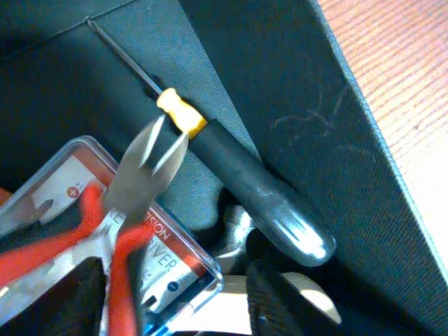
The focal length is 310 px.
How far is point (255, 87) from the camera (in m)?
0.127
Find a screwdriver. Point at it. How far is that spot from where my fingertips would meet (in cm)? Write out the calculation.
Where the fingertips would meet: pixel (175, 274), depth ≈ 9.5 cm
Screwdriver: pixel (284, 216), depth ≈ 12.7 cm
Ahead = object depth - fingertip depth = 12.7 - 9.5 = 3.2 cm
Right of the fingertips ≈ 4.5 cm
Down from the fingertips ≈ -1.3 cm
Total distance = √(ahead² + right² + down²) = √(3.2² + 4.5² + (-1.3)²) = 5.7 cm
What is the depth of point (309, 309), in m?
0.064
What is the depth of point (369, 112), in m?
0.083
